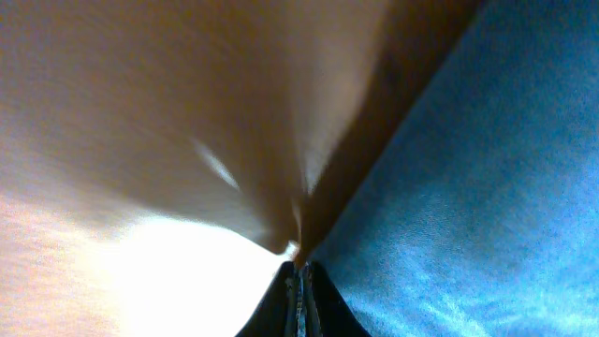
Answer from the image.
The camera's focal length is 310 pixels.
Is it the surface at (223, 315) or the surface at (415, 76) that's closer to the camera?
Answer:
The surface at (415, 76).
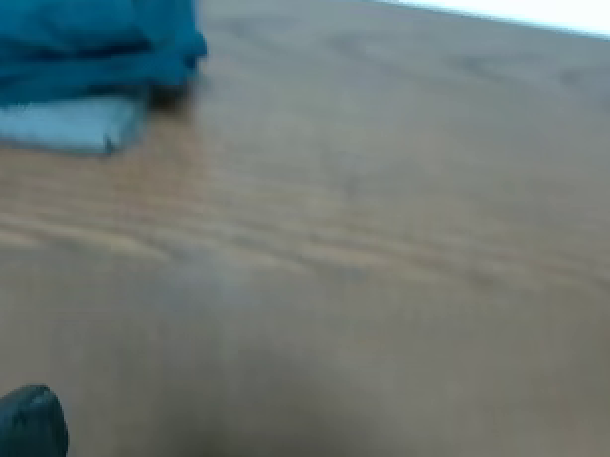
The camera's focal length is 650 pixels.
Is it the surface at (34, 398) or the surface at (241, 209) that's closer to the camera?
Answer:
The surface at (34, 398).
